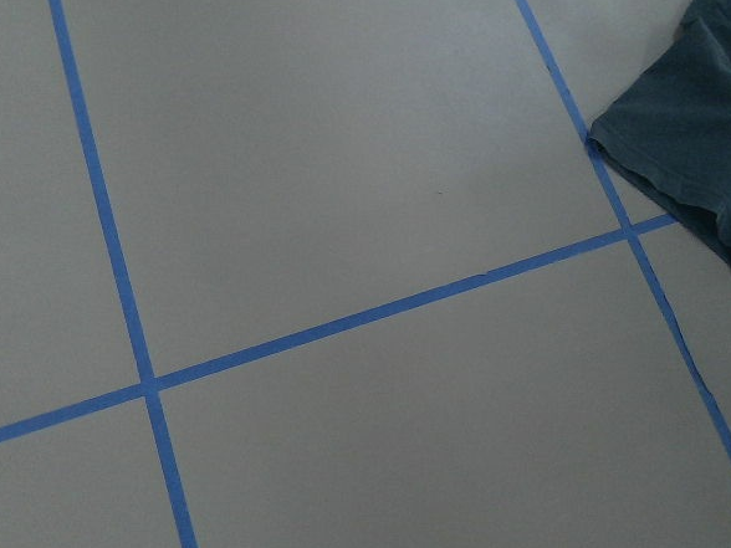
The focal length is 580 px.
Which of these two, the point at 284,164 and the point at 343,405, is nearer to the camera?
the point at 343,405

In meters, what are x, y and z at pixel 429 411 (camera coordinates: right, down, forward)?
(0.048, 0.103, 0.432)

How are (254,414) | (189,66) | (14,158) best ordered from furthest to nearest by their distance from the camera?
(189,66) → (14,158) → (254,414)

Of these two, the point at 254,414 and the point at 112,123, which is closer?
the point at 254,414

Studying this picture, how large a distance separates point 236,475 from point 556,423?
0.239 metres

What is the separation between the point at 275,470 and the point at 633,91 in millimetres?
445

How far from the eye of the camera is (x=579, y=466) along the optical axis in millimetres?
431

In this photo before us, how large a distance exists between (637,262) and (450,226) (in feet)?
0.522

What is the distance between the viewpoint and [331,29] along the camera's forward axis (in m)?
0.511

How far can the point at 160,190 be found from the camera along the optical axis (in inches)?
18.04

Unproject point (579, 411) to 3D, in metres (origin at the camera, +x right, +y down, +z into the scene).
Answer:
(0.165, 0.106, 0.442)

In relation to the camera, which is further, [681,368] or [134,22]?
[134,22]

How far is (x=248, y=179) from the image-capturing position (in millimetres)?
467

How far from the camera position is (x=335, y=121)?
488mm

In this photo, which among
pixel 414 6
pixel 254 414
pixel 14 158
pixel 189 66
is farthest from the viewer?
pixel 414 6

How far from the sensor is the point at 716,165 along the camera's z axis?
50.4 centimetres

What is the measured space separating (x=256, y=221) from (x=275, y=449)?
174mm

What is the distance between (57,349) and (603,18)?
55.0 cm

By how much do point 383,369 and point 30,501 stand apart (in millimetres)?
259

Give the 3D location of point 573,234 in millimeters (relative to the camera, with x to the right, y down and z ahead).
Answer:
(173, -33, 480)

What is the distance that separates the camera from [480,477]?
42.3 centimetres

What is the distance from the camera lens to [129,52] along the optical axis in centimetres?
48.8

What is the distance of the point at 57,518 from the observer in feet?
1.282
